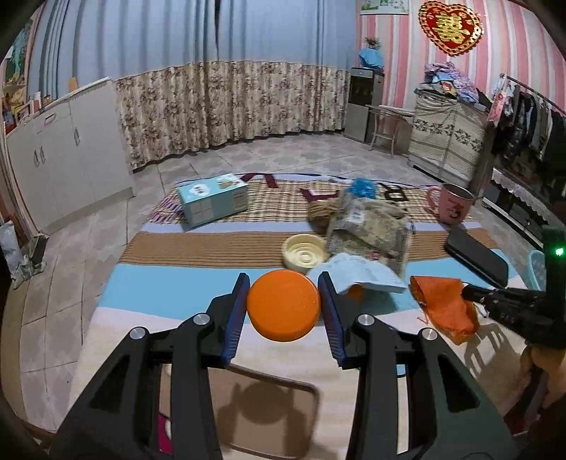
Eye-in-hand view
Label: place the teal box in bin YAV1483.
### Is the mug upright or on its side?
Upright

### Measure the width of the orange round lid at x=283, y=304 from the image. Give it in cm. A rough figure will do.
4 centimeters

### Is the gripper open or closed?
Closed around a round object

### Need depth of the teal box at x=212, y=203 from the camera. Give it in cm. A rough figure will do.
34 centimeters

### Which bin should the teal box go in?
The teal box should go in bin YAV1483.

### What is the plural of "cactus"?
The plural of "cactus" is "cacti" or "cactuses".

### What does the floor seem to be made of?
The floor seems to be made of tiles.

